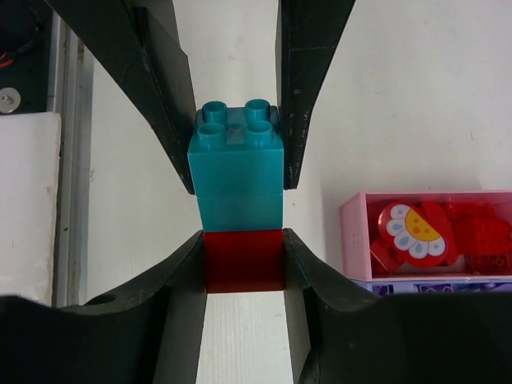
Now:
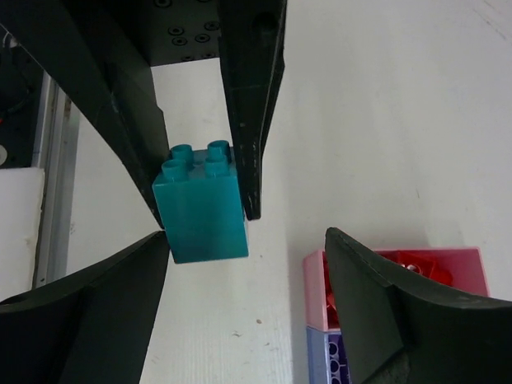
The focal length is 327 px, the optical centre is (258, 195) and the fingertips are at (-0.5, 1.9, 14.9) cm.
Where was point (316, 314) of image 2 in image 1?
[355, 264]
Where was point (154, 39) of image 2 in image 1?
out of view
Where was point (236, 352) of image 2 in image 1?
[267, 305]
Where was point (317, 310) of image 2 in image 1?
[357, 260]
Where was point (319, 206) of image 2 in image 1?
[358, 149]
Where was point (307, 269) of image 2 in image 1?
[344, 218]
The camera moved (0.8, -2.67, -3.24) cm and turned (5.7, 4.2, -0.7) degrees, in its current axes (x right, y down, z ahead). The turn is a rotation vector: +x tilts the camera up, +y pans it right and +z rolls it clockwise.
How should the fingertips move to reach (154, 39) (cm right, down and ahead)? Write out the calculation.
Same point in image 1: out of view, so can't triangulate
Estimated depth ~ 13.4 cm
Right of the camera = (x - centre x) * depth / focal length = (154 - 258) * 13.4 / 327 = -4.3 cm
Down from the camera = (y - centre y) * depth / focal length = (39 - 195) * 13.4 / 327 = -6.4 cm
Offset = (right, down, depth) - fingertips = (-4.3, -6.4, 13.4) - (-0.5, 1.9, 14.9) = (-3.8, -8.3, -1.5) cm
Between the fingers? no
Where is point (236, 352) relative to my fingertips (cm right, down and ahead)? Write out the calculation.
Same point in image 1: (267, 305)
Lens distortion: small, but there's too little parallax to triangulate reliably
Estimated depth ~ 34.2 cm
Right of the camera ~ -2.3 cm
Down from the camera ~ 16.6 cm
Offset = (right, down, depth) - fingertips = (-2.3, 16.6, 34.2) - (-0.5, 1.9, 14.9) = (-1.8, 14.7, 19.3) cm
Between the fingers? no
